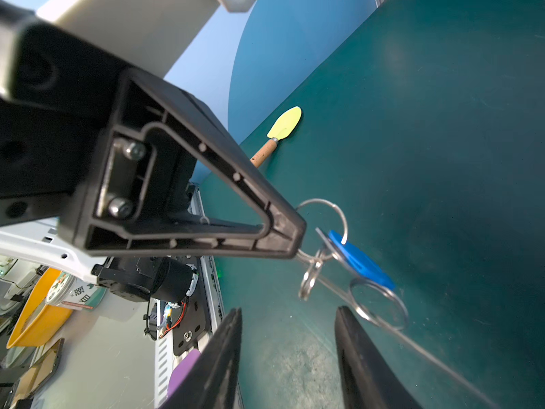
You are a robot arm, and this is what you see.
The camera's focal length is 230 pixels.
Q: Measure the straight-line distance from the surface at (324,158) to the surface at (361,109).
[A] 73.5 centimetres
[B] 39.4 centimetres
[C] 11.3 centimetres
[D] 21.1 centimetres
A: [C]
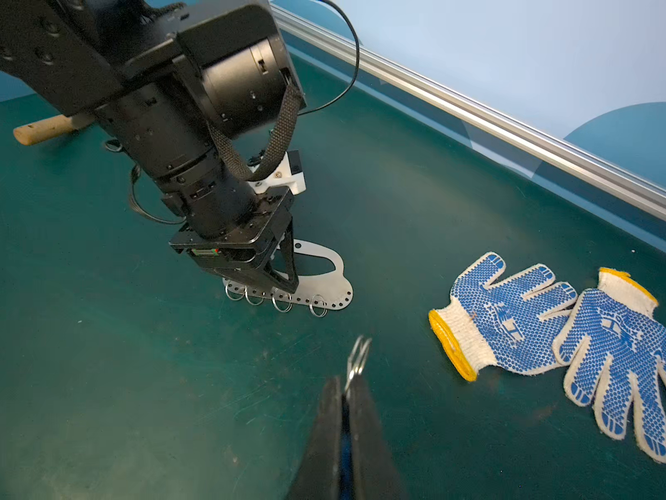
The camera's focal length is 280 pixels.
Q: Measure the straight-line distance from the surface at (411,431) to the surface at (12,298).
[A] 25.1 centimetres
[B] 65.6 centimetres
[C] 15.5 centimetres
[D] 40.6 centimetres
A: [D]
